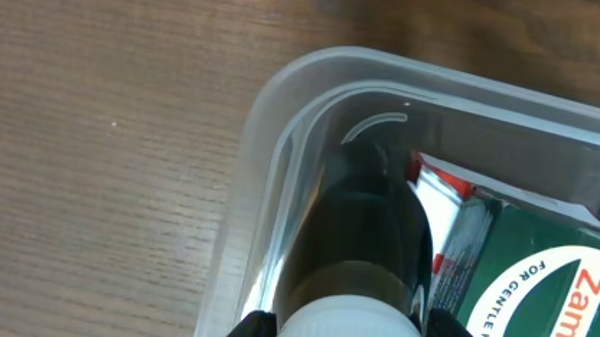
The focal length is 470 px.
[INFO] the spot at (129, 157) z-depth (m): 0.20
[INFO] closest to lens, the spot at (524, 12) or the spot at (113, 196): spot at (524, 12)
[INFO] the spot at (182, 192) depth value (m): 0.20
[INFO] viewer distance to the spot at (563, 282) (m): 0.13
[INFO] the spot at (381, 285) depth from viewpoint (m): 0.09
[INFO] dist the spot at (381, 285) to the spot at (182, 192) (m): 0.13
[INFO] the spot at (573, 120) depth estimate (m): 0.17
